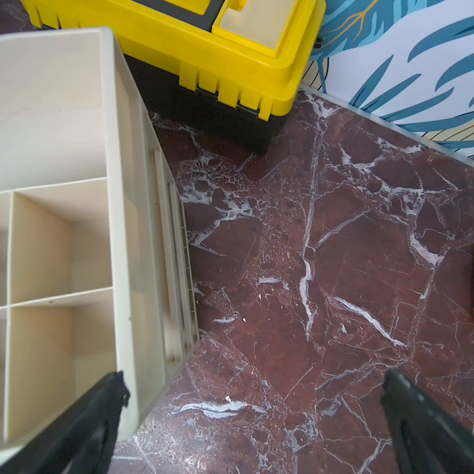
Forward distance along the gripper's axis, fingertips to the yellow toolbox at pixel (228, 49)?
Estimated 28.7 cm.
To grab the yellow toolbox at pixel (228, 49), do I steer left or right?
Left, judging by the image.
